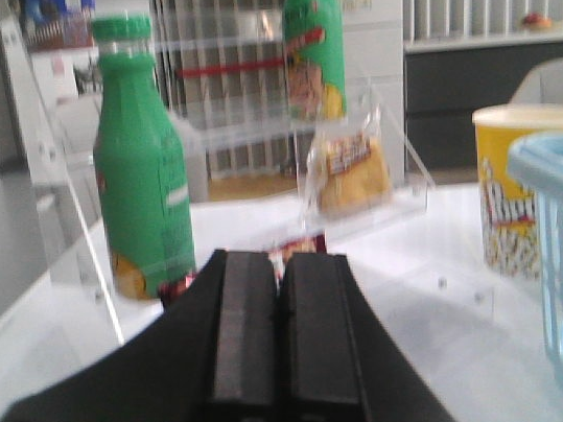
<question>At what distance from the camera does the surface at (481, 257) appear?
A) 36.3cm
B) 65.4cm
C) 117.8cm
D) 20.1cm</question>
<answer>B</answer>
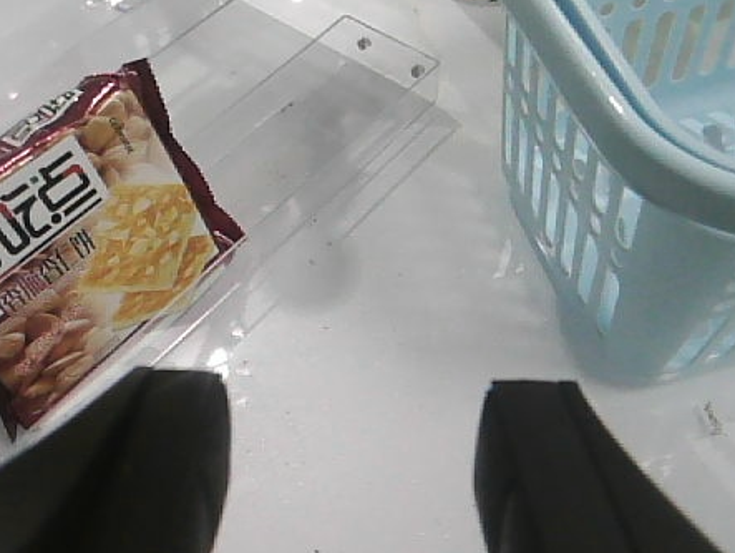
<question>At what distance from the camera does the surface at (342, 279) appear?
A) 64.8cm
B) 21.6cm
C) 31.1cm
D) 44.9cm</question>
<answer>D</answer>
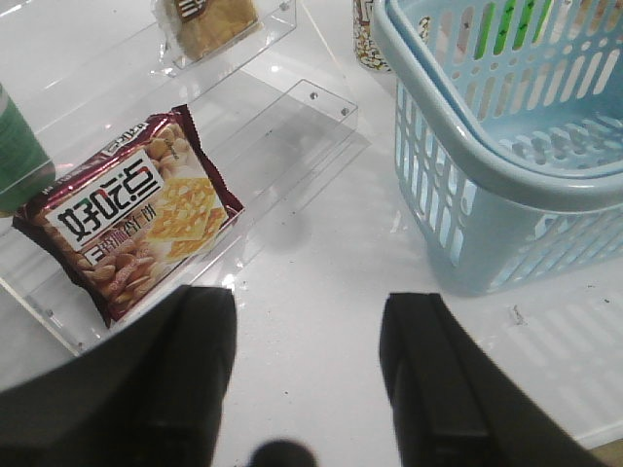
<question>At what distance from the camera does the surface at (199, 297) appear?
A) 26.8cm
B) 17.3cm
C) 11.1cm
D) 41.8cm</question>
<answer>C</answer>
